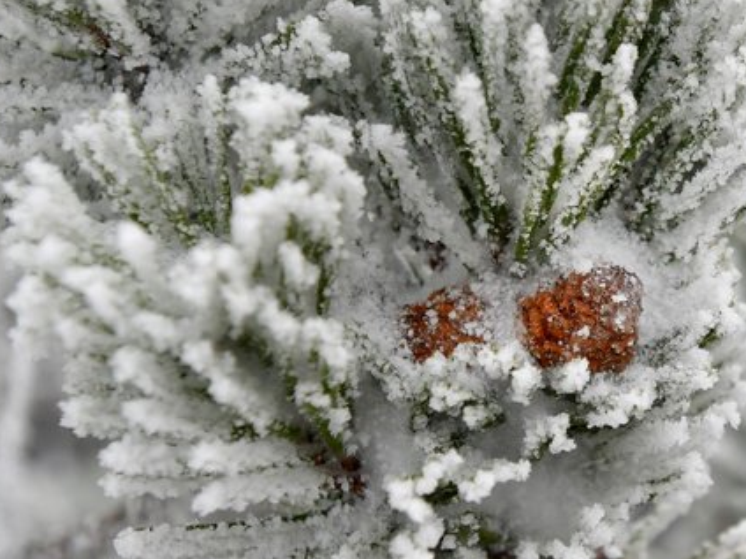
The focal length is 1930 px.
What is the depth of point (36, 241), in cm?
32.9
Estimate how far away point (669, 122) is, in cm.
36.1
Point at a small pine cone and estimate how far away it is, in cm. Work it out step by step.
Location: (585, 320)
Edges: (523, 334), (639, 306)
Apparent size = √((639 − 523)² + (334 − 306)²) = 119 px
Real size ≈ 2.2 cm
Depth = focal length × real size ÷ apparent size = 1930 × 2.2 ÷ 119 = 35.7 cm
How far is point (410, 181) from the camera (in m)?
0.36
